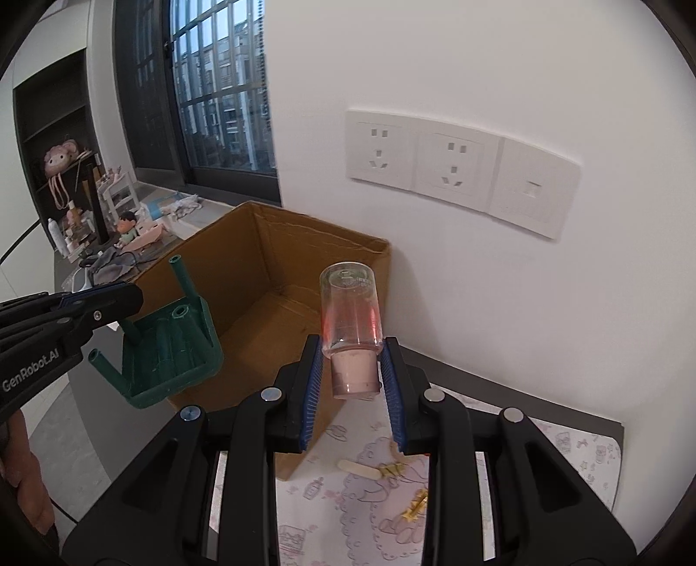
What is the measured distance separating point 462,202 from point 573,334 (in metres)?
0.244

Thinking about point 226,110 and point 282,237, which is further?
point 226,110

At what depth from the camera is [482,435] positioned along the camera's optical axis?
0.205ft

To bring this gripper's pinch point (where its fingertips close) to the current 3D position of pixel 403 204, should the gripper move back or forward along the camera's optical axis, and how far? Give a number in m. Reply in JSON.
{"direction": "forward", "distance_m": 0.177}

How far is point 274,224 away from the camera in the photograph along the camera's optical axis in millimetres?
439

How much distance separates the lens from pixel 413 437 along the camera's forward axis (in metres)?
0.065

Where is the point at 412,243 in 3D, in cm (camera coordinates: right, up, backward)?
(7.9, 4.0, -33.4)

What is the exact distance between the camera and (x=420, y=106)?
0.737 feet

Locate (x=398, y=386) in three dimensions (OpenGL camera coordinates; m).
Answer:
(0.017, -0.038, -0.085)

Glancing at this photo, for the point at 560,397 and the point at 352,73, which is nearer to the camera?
the point at 352,73

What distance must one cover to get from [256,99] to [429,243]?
2.383ft

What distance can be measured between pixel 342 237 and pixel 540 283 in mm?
270

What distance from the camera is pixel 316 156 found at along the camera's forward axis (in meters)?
0.327

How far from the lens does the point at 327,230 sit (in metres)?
0.379

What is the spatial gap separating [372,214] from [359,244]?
44 mm

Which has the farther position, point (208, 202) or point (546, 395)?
point (208, 202)

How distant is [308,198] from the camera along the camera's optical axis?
379mm

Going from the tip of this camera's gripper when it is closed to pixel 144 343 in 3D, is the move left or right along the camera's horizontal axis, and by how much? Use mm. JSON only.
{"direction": "left", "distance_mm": 127}

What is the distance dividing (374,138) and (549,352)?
379 mm

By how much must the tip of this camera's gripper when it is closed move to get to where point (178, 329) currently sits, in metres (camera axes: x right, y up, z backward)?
(-0.101, 0.005, -0.002)

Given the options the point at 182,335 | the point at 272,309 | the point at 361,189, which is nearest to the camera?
the point at 182,335

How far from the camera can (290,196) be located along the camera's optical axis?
1.293ft

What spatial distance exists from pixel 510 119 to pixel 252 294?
516 millimetres

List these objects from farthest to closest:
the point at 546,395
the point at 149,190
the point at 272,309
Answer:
1. the point at 149,190
2. the point at 272,309
3. the point at 546,395

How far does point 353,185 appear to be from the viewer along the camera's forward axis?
0.326 m

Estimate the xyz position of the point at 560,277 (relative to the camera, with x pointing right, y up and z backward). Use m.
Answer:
(0.245, -0.002, -0.241)

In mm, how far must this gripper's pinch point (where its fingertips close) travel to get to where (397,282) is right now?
268
